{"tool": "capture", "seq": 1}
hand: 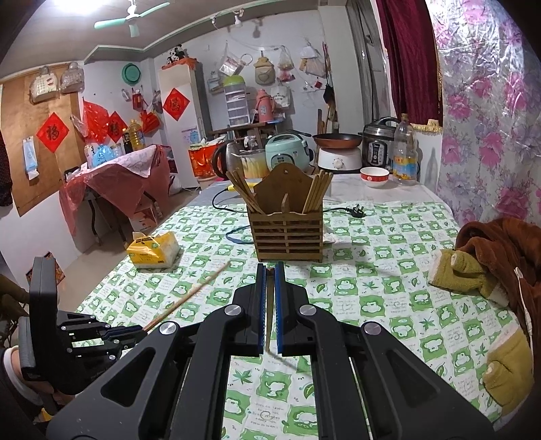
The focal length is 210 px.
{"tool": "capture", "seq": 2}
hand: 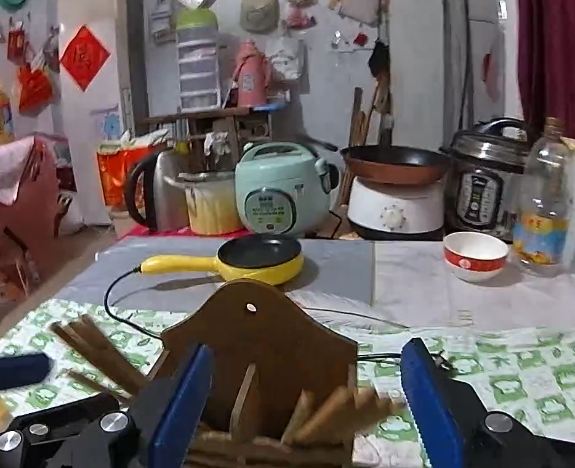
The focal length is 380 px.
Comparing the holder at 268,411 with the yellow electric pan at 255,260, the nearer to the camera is the holder.
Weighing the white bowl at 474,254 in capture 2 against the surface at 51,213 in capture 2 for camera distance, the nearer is the white bowl at 474,254 in capture 2.
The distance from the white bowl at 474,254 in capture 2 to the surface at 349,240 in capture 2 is twenty-eight centimetres.
